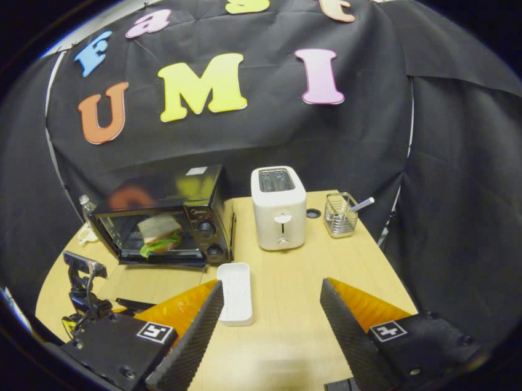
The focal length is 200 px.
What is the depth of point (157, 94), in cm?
58.7
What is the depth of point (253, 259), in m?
0.477
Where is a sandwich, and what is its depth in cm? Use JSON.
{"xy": [159, 227], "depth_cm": 46.5}
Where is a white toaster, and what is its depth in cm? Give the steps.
Position in the image: (276, 185)
Edges: (254, 210), (306, 204)
Size in pixels = sqrt((306 - 254)**2 + (210 - 204)**2) = 52 px
Real size ~ 11.8 cm
Depth = focal length * real size / size in pixels = 200 * 11.8 / 52 = 45.4 cm
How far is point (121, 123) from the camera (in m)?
0.626
